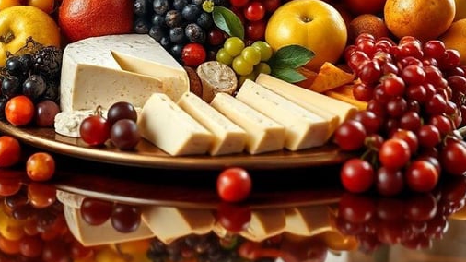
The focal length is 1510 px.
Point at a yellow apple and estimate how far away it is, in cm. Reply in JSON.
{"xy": [308, 29], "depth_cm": 144.1}
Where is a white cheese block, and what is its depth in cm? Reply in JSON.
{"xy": [117, 72], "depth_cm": 138.4}
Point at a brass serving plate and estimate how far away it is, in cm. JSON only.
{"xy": [209, 162], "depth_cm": 130.2}
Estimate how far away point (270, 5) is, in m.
1.489
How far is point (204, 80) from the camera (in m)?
1.431
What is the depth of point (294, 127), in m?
1.328
